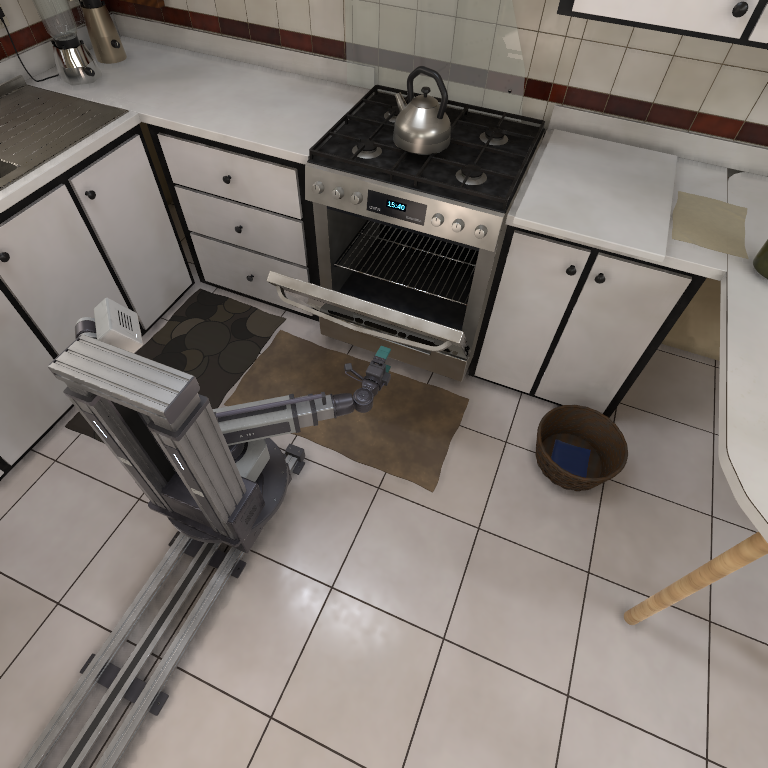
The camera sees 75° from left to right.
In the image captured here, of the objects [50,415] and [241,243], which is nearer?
[50,415]

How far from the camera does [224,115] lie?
78.54 inches

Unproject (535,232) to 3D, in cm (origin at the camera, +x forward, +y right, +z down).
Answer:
(171.4, 51.6, -51.6)

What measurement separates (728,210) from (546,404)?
3.292 ft

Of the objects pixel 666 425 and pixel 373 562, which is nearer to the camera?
pixel 373 562

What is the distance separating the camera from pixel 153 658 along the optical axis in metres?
1.640

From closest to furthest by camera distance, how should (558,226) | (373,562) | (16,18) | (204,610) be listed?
(558,226)
(204,610)
(373,562)
(16,18)

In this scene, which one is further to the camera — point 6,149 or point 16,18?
point 16,18

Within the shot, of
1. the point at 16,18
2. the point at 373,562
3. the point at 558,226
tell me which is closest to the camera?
the point at 558,226

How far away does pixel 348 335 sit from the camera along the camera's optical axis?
2392 mm

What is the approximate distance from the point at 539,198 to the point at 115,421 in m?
1.438

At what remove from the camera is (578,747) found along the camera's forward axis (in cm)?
152.9

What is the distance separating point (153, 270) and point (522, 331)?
5.631ft

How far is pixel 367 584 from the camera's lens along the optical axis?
180.1 cm

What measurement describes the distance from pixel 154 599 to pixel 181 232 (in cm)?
210.8

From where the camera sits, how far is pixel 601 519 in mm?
1976

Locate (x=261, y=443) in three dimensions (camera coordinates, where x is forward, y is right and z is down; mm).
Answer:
(1697, -413, 201)

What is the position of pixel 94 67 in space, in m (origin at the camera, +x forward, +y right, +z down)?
(2.136, -1.228, -1.343)

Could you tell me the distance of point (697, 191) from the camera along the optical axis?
1759mm

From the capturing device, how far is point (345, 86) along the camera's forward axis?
2.186m

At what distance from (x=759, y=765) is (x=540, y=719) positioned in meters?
0.652

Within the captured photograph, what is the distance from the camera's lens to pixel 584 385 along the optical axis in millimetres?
2123

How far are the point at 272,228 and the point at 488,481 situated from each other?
1419 mm
